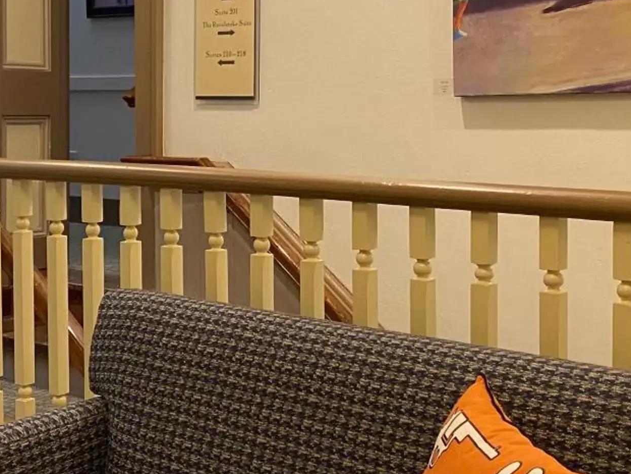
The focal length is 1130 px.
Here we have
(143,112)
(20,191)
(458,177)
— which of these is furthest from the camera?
(143,112)

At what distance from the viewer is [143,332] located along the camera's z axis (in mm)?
2207

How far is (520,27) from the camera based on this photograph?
10.1 feet

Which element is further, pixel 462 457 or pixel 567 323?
pixel 567 323

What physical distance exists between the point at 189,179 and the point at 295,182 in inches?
11.2

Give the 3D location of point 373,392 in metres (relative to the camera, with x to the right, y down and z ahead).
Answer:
(0.09, 0.25, 1.87)

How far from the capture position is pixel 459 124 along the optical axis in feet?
10.8

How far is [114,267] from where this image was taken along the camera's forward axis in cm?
440

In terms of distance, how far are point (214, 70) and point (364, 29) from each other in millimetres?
628

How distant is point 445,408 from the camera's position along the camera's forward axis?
1.79 m

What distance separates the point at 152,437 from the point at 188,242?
1.34 meters

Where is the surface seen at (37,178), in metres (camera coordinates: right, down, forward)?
(-0.67, -0.14, 2.72)

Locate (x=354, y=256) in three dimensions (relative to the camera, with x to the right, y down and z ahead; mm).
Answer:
(90, 43, 2629)

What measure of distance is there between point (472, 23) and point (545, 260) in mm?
1397

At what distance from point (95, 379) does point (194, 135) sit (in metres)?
1.78

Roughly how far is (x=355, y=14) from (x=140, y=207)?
3.81 ft

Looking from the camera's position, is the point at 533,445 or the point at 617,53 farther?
the point at 617,53

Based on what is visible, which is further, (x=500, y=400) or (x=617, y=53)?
(x=617, y=53)

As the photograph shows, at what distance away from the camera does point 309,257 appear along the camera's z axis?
7.37ft

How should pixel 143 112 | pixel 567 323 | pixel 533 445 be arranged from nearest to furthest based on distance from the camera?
pixel 533 445, pixel 567 323, pixel 143 112

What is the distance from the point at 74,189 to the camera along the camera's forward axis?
6.49 metres

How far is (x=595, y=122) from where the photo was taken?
302cm

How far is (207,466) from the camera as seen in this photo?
206 centimetres
